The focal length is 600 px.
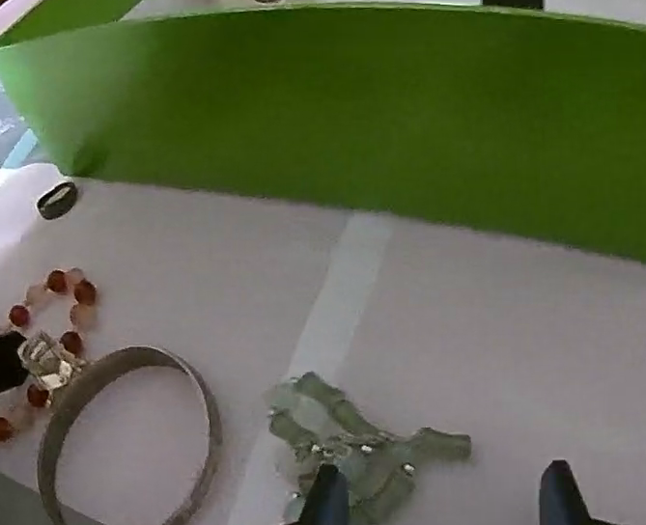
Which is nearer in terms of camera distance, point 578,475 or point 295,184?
point 578,475

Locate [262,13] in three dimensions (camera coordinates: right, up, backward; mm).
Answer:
(-17, 61, -138)

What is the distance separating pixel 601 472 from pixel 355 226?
0.10 metres

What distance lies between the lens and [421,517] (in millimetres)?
125

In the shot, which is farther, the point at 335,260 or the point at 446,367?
the point at 335,260

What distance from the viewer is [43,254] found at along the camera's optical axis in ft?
0.74

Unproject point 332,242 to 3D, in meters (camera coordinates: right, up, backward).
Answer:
(0.003, 0.006, -0.184)

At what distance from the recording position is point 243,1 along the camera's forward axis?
11.14 inches

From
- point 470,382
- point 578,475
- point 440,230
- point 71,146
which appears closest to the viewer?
point 578,475

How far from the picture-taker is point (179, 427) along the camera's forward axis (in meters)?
0.16

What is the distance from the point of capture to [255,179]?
19.7 centimetres

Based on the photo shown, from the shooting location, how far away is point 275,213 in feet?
0.65

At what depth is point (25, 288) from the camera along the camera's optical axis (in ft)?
0.71

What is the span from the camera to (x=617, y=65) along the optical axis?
10.8 cm

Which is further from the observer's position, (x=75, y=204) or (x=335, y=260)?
(x=75, y=204)

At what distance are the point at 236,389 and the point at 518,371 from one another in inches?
2.98

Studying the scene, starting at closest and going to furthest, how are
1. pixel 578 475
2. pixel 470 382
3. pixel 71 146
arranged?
pixel 578 475 < pixel 470 382 < pixel 71 146

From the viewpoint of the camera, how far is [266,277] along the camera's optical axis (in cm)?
18.3

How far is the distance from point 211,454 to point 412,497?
5.4 cm

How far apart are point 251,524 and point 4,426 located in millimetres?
97

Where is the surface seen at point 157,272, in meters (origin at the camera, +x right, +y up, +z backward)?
(-0.056, -0.002, -0.197)

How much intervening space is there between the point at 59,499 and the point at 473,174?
15.0cm

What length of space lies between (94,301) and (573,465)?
0.16 metres
